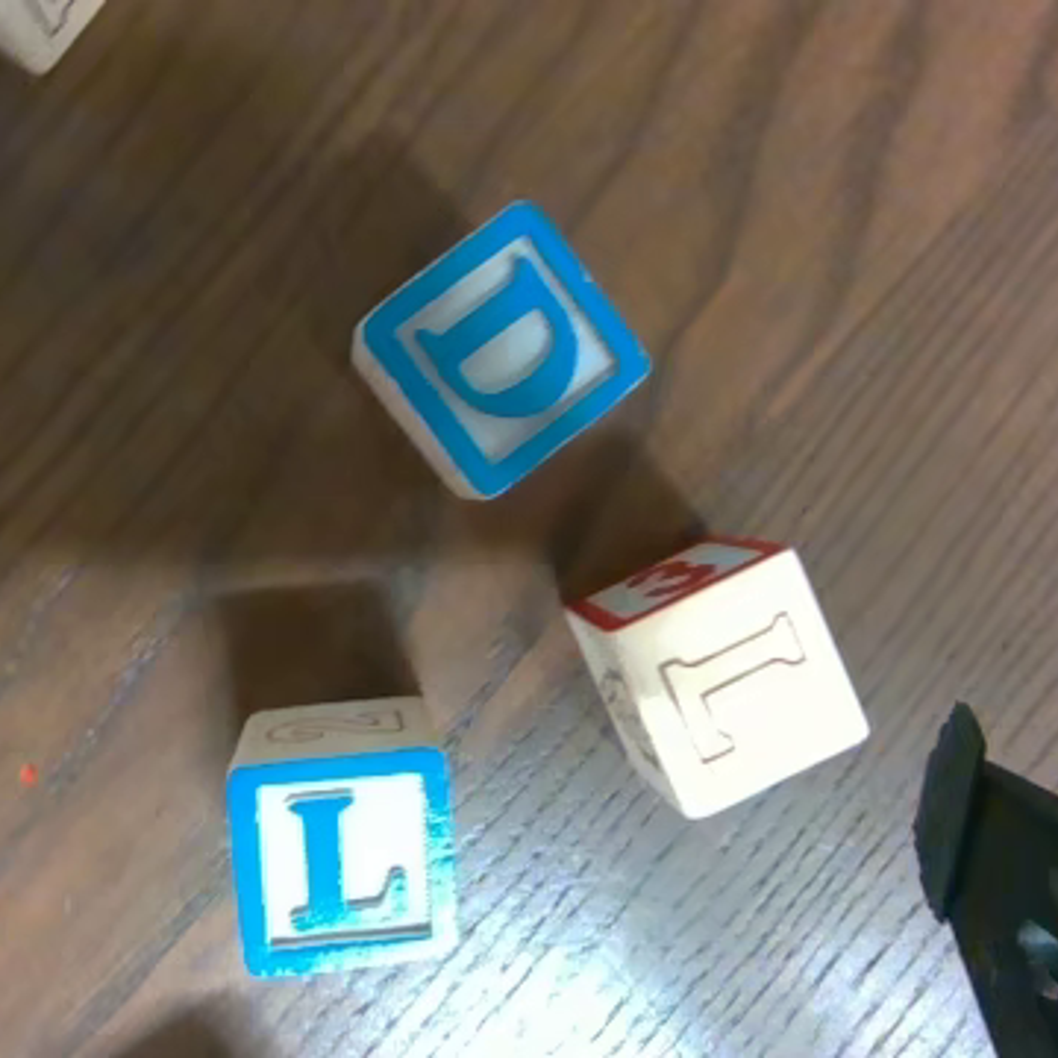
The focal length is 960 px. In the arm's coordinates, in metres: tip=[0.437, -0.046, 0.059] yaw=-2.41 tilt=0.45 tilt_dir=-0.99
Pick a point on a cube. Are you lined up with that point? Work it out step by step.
Cube: at (501, 357)
Spot straight below the gripper: (408, 779)
Gap right in the picture ≈ 0.012 m
Gap up in the picture ≈ 0.058 m
Picture right, in the arm's axes = (cos(yaw), sin(yaw)) = (cos(-2.41), sin(-2.41)) = (-0.744, -0.668)
Picture up, in the arm's axes = (-sin(yaw), cos(yaw)) = (0.668, -0.744)
Move = gap right * picture right + gap up * picture up = 0.012 * (-0.744, -0.668) + 0.058 * (0.668, -0.744) = (0.030, -0.051) m
Goal = tip + move = (0.437, -0.046) + (0.030, -0.051) = (0.467, -0.097) m
Length of the move = sqrt(0.030^2 + (-0.051)^2) = 0.059 m
Lined up (within 0.02 m)? 0.059 >= 0.02, so no
